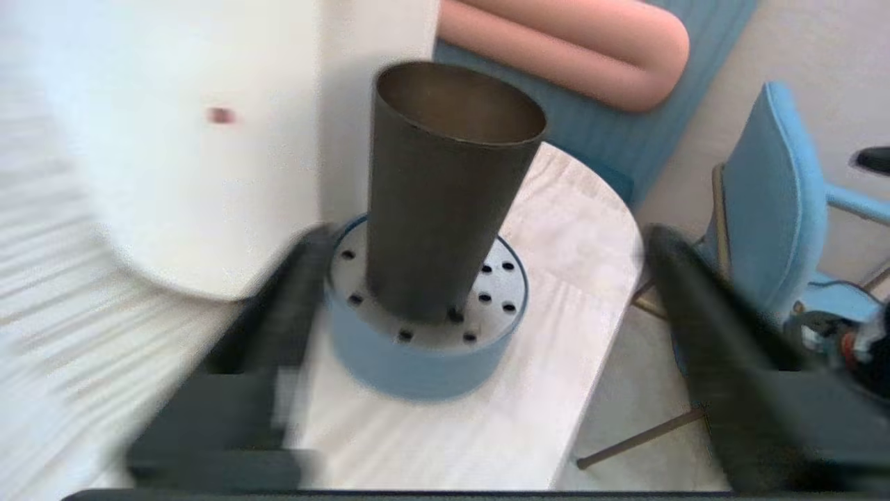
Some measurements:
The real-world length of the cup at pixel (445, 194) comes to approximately 5.2 in.
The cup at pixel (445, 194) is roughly 2.7 in across.
